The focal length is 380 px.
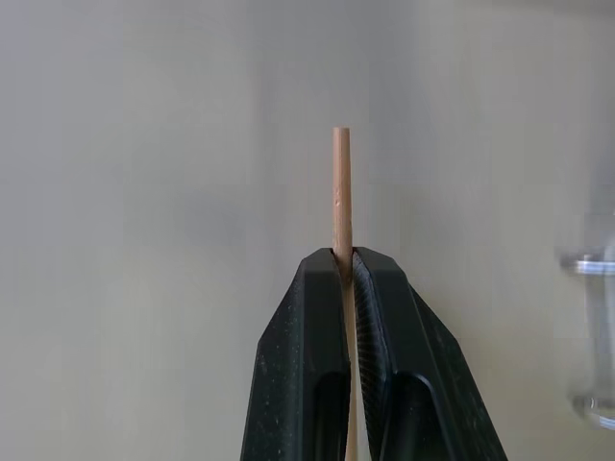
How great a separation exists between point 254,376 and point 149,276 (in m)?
0.069

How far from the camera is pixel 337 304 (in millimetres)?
68

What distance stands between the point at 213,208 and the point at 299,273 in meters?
0.054

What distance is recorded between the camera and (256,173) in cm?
12.6

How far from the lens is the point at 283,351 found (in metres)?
0.064

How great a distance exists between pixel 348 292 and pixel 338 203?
0.024 meters

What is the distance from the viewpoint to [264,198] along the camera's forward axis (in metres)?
0.126

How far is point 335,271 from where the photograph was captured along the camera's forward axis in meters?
0.077

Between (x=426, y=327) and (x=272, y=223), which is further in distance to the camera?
(x=272, y=223)

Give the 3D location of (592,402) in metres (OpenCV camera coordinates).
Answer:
(0.118, 0.073, 0.156)

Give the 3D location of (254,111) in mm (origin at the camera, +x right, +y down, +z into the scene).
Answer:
(-18, -40, 127)

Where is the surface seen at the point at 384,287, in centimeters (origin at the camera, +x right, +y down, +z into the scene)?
(1.5, 1.1, 7.3)

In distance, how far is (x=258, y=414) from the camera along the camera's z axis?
0.057 meters

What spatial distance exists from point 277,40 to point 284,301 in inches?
3.82

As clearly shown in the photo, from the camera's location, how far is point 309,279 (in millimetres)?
75

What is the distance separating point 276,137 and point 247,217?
0.029 m

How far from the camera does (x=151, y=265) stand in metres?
0.118

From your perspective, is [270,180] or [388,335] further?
[270,180]

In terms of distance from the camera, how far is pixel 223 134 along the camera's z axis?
125 millimetres

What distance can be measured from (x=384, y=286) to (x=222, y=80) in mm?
91
